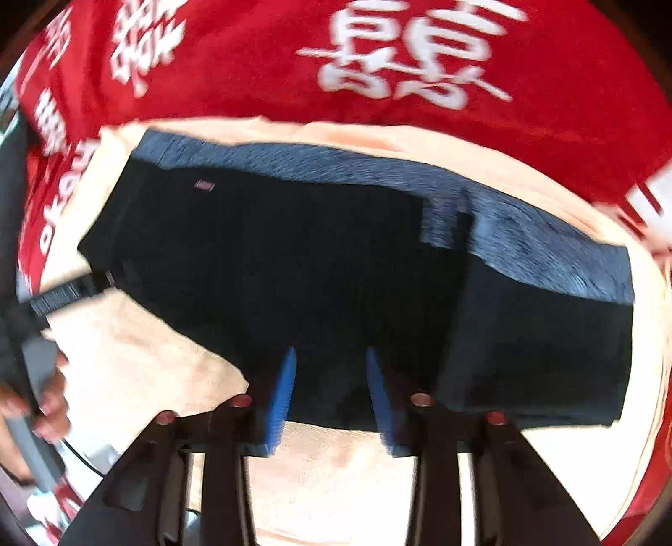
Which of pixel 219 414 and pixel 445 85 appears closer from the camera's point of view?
pixel 219 414

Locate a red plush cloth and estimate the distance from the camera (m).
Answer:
(261, 76), 0.195 m

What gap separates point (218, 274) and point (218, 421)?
0.158 m

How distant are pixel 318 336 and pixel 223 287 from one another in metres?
0.090

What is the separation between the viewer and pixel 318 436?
6.41 inches

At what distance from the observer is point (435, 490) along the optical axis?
1.68 inches

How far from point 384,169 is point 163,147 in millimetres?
241

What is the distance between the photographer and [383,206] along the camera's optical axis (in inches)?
7.11

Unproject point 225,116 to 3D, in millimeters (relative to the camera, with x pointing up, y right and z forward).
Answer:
(214, -132, 257)

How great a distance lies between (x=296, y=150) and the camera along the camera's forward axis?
0.207m

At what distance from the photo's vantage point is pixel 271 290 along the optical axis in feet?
0.621

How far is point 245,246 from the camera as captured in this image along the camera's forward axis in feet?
0.681

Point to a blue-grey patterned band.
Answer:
[546,256]

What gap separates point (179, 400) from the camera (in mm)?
192

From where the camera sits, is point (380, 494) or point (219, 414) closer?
point (219, 414)

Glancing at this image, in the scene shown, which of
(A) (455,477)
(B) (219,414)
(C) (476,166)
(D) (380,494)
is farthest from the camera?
(C) (476,166)

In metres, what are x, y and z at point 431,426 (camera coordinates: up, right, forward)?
(-0.043, 0.031, 0.065)

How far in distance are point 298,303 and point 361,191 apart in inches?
3.80

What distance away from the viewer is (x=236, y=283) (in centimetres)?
19.8
